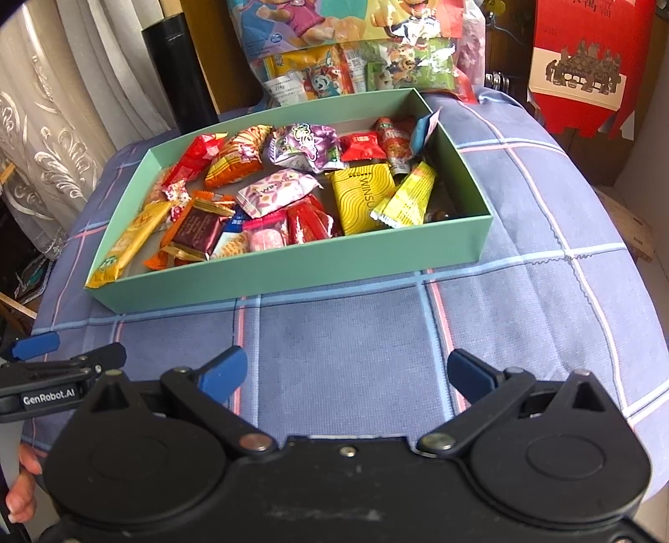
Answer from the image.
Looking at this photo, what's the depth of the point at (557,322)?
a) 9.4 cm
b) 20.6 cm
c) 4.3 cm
b
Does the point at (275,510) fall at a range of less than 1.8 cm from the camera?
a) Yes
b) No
b
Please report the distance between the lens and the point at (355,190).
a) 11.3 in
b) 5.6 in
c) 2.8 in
a
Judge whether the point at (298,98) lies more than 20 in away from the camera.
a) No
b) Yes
a
